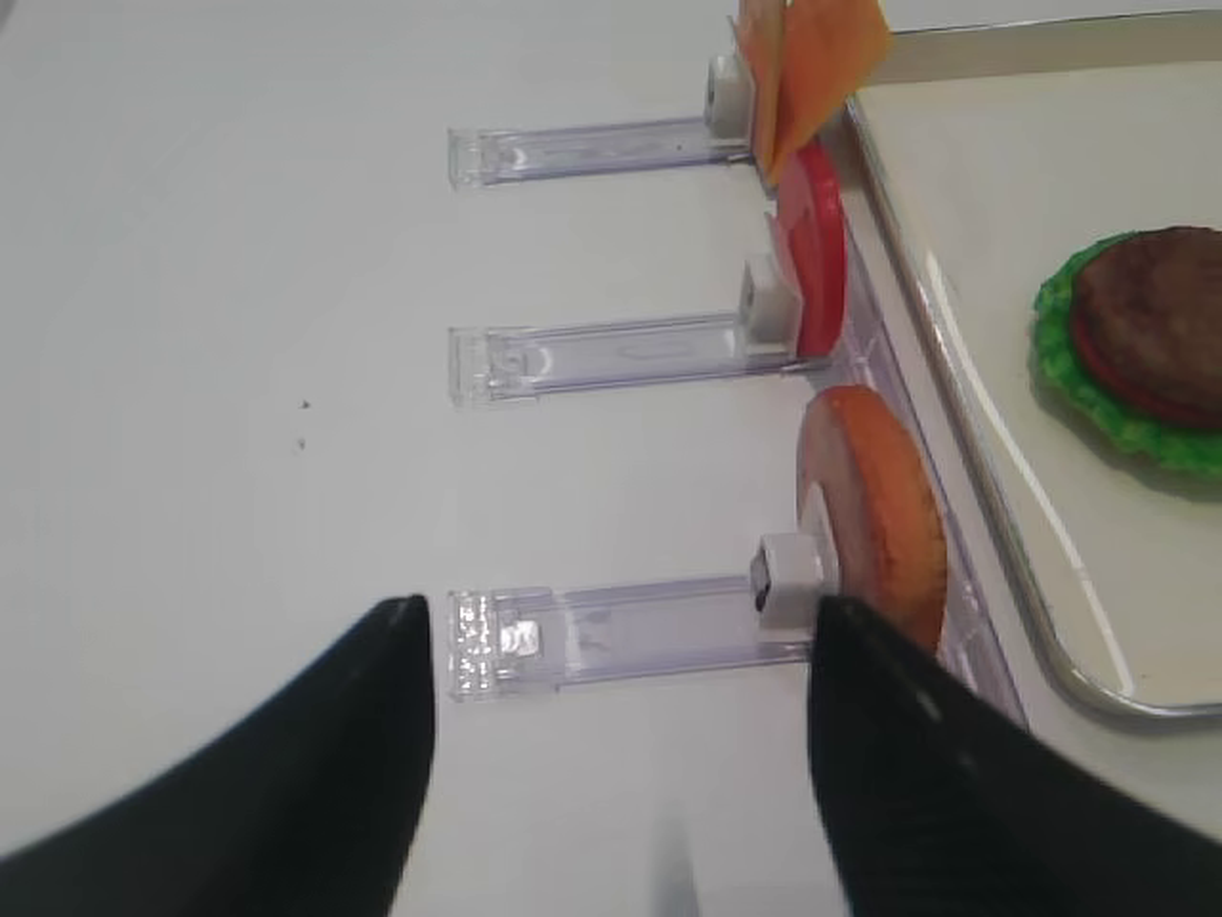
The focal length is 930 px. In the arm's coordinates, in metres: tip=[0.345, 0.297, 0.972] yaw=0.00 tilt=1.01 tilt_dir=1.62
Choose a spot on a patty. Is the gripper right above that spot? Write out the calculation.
Patty: at (1148, 297)
Where the gripper would land: (665, 904)
Error right in the picture ≈ 0.192 m
Error up in the picture ≈ 0.196 m
Picture right, in the arm's axes = (cos(yaw), sin(yaw)) = (cos(0.00), sin(0.00)) = (1.000, 0.000)
Picture up, in the arm's axes = (-sin(yaw), cos(yaw)) = (0.000, 1.000)
Move = error right * picture right + error up * picture up = 0.192 * (1.000, 0.000) + 0.196 * (0.000, 1.000) = (0.192, 0.196) m
Goal = tip + move = (0.345, 0.297) + (0.192, 0.196) = (0.537, 0.493) m
Distance to move = sqrt(0.192^2 + 0.196^2) = 0.274 m
Lined up (within 0.02 m)? 0.274 >= 0.02, so no
